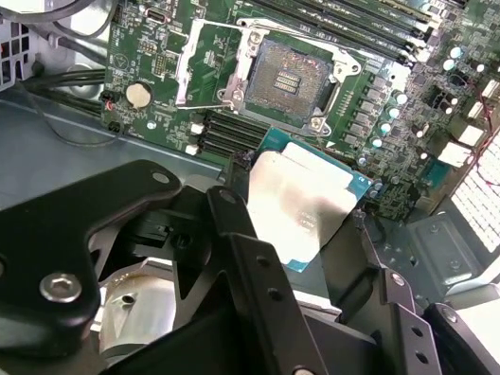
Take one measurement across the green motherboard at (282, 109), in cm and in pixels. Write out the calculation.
Actual span ≈ 30.8 cm
Edge pixels: (103, 109), (471, 109)
Span in pixels = 471 - 103 = 368 px
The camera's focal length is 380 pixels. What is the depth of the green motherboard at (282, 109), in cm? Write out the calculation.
Depth = focal length × actual span / span in pixels = 380 × 30.8 / 368 = 31.8 cm
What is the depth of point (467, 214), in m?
0.295
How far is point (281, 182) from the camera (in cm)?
14.6
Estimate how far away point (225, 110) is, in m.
0.320
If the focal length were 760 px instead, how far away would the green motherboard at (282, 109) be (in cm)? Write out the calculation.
Depth = focal length × actual span / span in pixels = 760 × 30.8 / 368 = 63.6 cm
